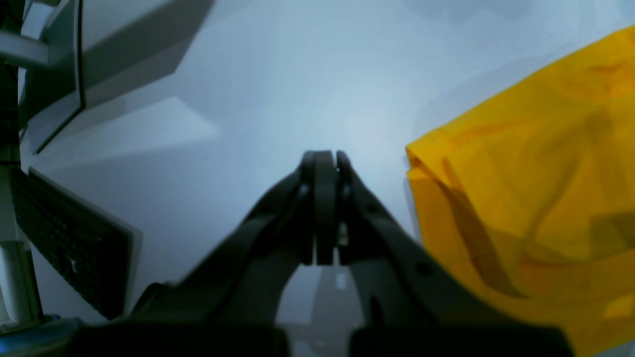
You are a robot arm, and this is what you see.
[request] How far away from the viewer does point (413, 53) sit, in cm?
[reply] Approx. 19.1 centimetres
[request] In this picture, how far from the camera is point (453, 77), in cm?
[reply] Approx. 17.9 centimetres
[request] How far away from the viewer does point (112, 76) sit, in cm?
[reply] Approx. 39.1 centimetres
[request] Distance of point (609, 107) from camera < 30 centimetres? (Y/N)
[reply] Y
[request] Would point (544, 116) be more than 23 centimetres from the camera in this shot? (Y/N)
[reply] N
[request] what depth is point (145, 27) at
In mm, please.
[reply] Approx. 352 millimetres
